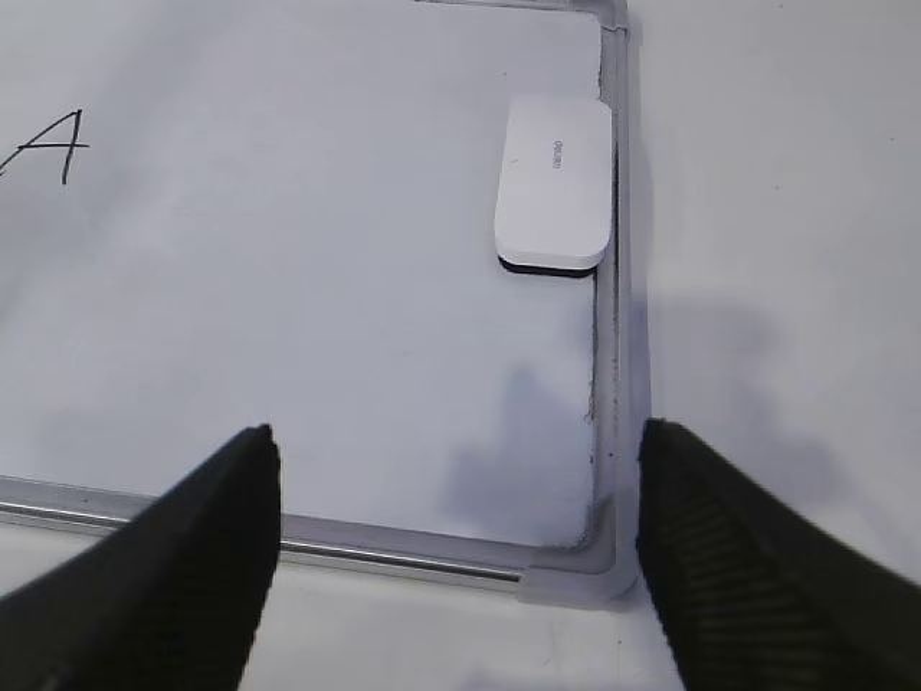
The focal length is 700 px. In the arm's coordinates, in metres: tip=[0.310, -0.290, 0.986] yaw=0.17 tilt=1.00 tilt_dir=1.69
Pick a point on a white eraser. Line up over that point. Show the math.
White eraser: at (557, 173)
Where the gripper would land: (413, 646)
Gap right in the picture ≈ 0.077 m
Gap up in the picture ≈ 0.240 m
Picture right, in the arm's axes = (cos(yaw), sin(yaw)) = (cos(0.17), sin(0.17)) = (0.986, 0.169)
Picture up, in the arm's axes = (-sin(yaw), cos(yaw)) = (-0.169, 0.986)
Move = gap right × picture right + gap up × picture up = 0.077 × (0.986, 0.169) + 0.240 × (-0.169, 0.986) = (0.035, 0.250) m
New position = tip + move = (0.310, -0.290) + (0.035, 0.250) = (0.345, -0.040) m
Distance to move = √(0.035² + 0.250²) = 0.252 m
Lined up already (within 0.02 m)? 0.252 ≥ 0.02, so no
